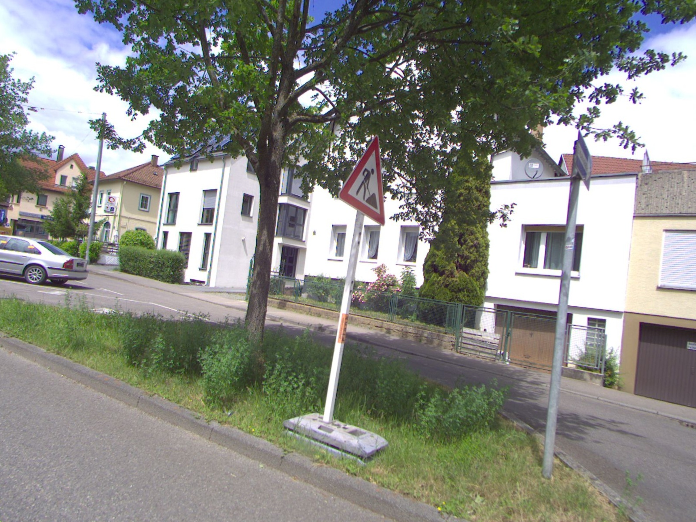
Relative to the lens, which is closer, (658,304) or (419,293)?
(658,304)

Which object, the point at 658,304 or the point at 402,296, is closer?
the point at 658,304

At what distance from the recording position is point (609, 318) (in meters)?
12.8

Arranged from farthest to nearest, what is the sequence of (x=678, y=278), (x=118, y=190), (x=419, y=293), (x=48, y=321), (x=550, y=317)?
(x=118, y=190) > (x=419, y=293) > (x=550, y=317) > (x=678, y=278) > (x=48, y=321)

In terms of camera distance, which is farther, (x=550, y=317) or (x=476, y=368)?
(x=550, y=317)

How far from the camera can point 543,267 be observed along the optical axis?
1431 centimetres

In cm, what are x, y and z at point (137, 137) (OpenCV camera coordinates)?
(-352, -198, 716)

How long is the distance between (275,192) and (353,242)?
13389 mm

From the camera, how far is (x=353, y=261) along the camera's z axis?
1973cm

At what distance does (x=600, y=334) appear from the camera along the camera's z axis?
13.0 m

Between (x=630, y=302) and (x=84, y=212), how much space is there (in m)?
39.1

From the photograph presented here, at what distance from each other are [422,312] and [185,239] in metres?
20.8

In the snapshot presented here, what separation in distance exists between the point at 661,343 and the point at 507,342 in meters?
4.28

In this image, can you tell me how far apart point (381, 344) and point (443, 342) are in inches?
84.3

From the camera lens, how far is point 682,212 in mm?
12054

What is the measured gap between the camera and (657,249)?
1230 cm

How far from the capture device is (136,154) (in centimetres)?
767

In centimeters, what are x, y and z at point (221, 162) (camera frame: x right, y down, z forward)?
(-818, -611, 2782)

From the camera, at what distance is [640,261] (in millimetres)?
12515

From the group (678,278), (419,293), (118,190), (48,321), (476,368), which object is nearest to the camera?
(48,321)

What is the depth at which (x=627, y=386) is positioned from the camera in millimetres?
12230

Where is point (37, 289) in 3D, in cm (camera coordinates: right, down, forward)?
(-924, 83, 1260)

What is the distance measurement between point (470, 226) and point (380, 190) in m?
3.05
